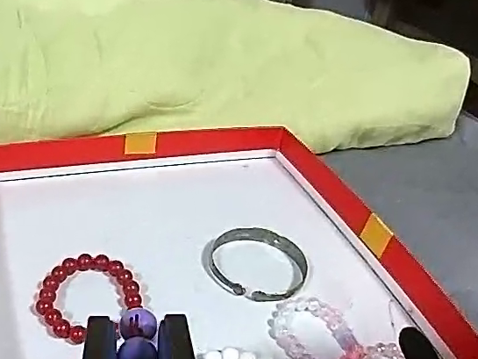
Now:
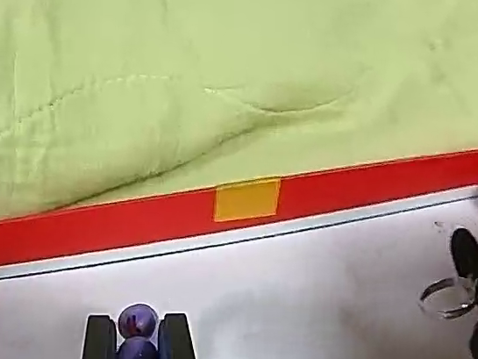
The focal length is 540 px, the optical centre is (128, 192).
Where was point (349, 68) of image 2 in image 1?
[196, 88]
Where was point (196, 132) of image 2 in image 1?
[116, 112]
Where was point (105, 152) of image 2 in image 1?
[72, 116]
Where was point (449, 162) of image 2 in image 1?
[249, 131]
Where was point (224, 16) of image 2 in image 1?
[131, 59]
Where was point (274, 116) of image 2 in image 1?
[155, 108]
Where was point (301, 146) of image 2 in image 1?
[169, 124]
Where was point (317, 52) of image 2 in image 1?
[179, 79]
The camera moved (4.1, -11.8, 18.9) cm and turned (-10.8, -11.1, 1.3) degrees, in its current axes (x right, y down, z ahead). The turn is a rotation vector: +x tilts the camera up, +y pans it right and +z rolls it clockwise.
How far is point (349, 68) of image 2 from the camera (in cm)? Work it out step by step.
Match in image 1: (196, 88)
Lens distortion: too large to triangulate
Depth by eye ≈ 22.2 cm
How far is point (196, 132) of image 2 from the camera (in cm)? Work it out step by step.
Match in image 1: (116, 112)
Lens distortion: small
With the camera's turn undone = (116, 112) rotated by (10.8, 11.1, -1.3) degrees = (221, 0)
Parallax in y = 0 − 132 = -132 px
Pixels from centre = 0 − 192 = -192 px
Depth = (focal length × move down − pixels from centre × move ahead) ÷ parallax = (540 × (-11.8) − (-192) × 18.9) ÷ (-132) = (-6372 − (-3628.8)) ÷ (-132) = -2743.2 ÷ (-132) = 20.8 cm
